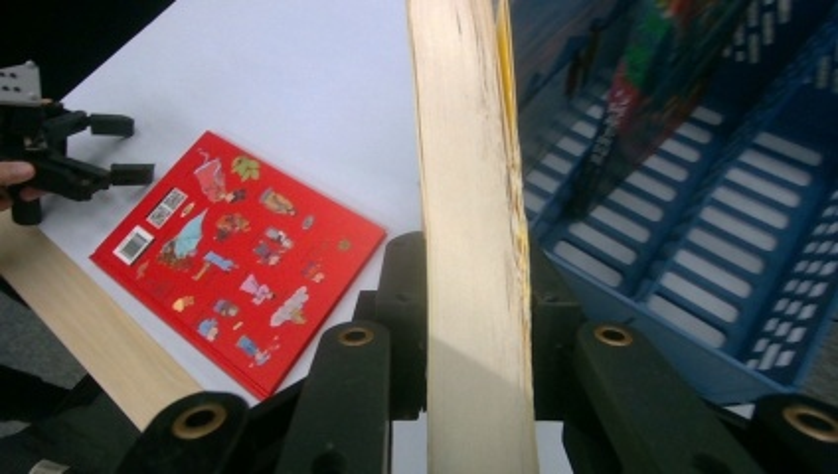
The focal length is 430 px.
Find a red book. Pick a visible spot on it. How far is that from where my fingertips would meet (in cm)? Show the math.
Where the fingertips would meet: at (452, 262), depth ≈ 11.2 cm
Red book: at (236, 251), depth ≈ 40.0 cm
Ahead = object depth − fingertip depth = 40.0 − 11.2 = 28.8 cm
Right of the fingertips ≈ -17.9 cm
Down from the fingertips ≈ 0.7 cm
Straight-line distance = √(ahead² + right² + down²) = √(28.8² + (-17.9)² + 0.7²) = 33.9 cm
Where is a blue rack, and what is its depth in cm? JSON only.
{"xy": [696, 259], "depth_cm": 34.5}
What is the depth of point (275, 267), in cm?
38.8
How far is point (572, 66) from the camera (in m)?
0.33
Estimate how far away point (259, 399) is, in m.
0.34
